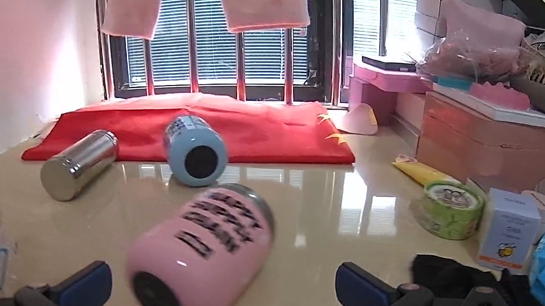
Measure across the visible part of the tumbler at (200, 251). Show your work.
Real size: about 7.7 cm
Endpoints: (174, 214), (236, 301)
Size in pixels = sqrt((236 - 174)^2 + (301 - 214)^2) = 107 px
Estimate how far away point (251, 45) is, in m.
0.91
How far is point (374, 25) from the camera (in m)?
0.85
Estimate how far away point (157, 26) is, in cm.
90.9
